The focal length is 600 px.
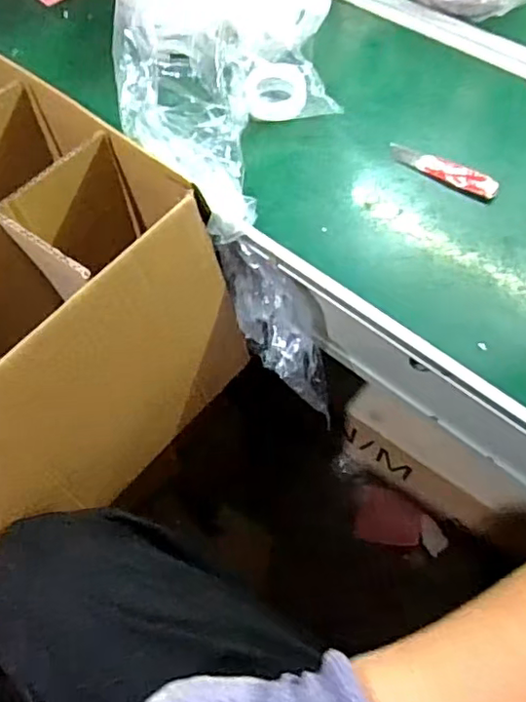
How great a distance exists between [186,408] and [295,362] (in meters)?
0.119

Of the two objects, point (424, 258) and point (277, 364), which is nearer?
point (424, 258)

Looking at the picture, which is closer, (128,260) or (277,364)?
(128,260)

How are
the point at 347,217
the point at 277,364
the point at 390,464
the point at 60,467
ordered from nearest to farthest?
the point at 60,467, the point at 347,217, the point at 277,364, the point at 390,464

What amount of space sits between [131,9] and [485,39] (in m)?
0.430

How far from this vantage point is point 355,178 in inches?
22.50

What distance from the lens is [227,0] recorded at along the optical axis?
613 mm

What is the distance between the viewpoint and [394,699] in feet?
0.732

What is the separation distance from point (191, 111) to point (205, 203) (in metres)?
0.112

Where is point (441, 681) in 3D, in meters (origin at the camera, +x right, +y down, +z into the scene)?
(0.065, 0.119, 0.227)

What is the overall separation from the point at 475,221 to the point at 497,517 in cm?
62.9

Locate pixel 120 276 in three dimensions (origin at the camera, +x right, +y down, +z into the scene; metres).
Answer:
(-0.108, -0.056, 0.445)

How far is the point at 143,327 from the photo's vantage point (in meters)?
0.491

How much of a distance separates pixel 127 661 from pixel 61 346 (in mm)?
220

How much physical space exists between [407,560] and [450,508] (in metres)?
0.157

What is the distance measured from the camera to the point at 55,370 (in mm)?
440

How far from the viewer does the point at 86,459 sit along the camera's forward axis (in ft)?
1.687

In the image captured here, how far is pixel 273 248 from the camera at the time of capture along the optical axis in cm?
51.6

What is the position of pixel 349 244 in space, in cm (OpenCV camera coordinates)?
(7.7, -9.5, 53.2)

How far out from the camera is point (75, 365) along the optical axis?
45.4cm

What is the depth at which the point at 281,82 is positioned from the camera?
0.598 metres

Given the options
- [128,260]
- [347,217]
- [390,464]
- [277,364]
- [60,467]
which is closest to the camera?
[128,260]
